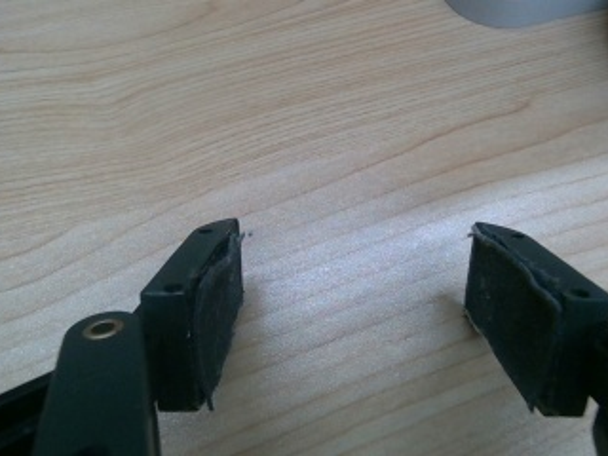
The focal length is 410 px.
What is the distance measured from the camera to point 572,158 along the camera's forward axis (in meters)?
0.132

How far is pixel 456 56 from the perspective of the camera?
158mm

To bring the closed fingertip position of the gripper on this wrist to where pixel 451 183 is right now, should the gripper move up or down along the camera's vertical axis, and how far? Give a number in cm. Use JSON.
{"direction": "up", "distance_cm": 2.1}

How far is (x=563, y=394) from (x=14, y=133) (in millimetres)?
166

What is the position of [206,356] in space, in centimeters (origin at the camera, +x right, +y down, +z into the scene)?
(-1.7, 2.2, 7.2)

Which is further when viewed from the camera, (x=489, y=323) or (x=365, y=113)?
(x=365, y=113)

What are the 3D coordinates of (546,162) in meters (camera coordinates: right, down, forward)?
(0.079, -0.021, 0.131)

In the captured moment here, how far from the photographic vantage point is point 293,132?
0.452ft

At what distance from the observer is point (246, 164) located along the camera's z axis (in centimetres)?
13.1

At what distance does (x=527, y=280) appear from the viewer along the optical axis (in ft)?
0.233

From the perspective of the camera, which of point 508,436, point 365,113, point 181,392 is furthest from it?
point 365,113

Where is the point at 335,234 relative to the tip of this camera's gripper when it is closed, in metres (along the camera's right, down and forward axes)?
(-0.004, -0.006, 0.005)

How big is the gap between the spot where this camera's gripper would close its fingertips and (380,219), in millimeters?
16

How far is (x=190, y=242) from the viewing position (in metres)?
0.082

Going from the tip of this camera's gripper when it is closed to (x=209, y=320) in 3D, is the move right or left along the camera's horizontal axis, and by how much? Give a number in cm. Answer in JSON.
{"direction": "left", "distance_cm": 2.9}

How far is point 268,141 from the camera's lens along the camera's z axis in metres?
0.136

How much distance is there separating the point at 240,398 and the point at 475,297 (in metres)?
0.059

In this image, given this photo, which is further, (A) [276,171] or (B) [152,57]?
(B) [152,57]

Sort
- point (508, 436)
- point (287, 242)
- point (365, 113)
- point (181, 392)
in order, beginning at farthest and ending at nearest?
point (365, 113)
point (287, 242)
point (508, 436)
point (181, 392)

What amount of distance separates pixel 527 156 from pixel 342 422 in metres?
0.101

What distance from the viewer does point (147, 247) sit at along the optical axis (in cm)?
11.6

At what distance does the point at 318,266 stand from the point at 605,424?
0.229ft

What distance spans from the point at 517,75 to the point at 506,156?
1.66 inches

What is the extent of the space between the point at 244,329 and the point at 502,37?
0.500 feet

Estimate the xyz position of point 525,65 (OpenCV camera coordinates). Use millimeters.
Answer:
(85, -62, 155)

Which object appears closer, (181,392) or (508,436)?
(181,392)

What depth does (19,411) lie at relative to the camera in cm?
6.2
